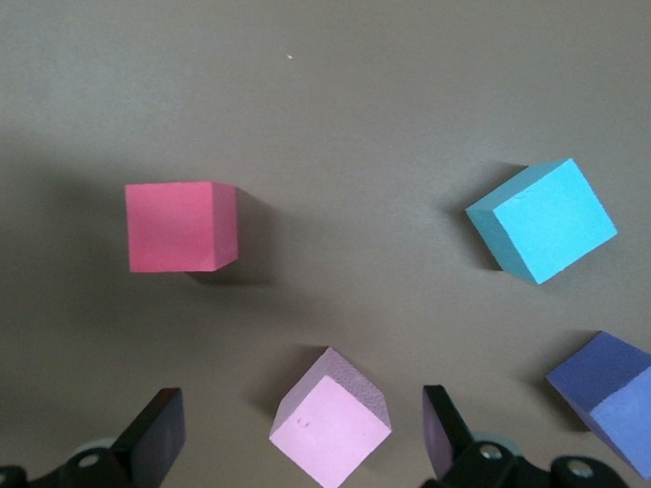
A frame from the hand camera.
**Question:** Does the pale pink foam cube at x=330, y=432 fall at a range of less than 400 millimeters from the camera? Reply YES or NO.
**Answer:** YES

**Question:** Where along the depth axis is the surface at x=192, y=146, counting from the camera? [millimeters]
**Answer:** 324 millimeters

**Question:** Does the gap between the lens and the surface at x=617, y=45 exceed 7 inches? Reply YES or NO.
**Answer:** YES

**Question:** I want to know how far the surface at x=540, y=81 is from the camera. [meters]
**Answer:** 0.306 meters

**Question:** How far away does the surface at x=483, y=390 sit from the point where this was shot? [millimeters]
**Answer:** 329 millimeters

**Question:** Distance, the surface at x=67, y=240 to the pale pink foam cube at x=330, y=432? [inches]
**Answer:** 10.2 inches

